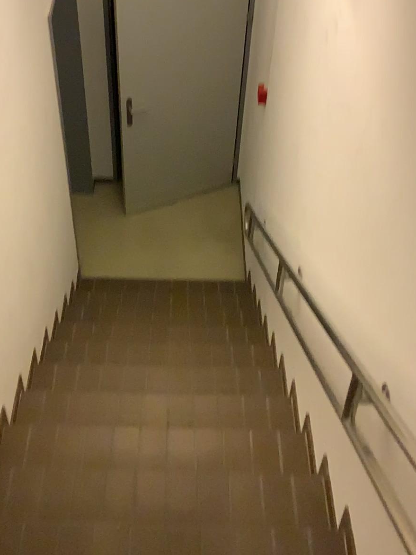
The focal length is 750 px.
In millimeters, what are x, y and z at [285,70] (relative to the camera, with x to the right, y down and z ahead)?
(372, -995, 3604)

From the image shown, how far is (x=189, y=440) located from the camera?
9.78 feet

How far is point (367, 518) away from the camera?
2.04 meters

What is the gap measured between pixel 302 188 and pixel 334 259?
0.66 metres

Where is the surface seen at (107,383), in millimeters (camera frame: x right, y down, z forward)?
(-474, 499, 3554)

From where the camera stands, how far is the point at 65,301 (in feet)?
15.1

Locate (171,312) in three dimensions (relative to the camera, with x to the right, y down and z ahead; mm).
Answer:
(-225, 215, 4639)

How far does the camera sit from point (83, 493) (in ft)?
8.23

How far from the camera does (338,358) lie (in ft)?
7.99

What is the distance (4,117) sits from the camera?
286cm

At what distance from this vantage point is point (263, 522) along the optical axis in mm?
2357

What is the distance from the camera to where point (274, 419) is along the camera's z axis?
3.24 m

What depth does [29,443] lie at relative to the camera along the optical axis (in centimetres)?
293
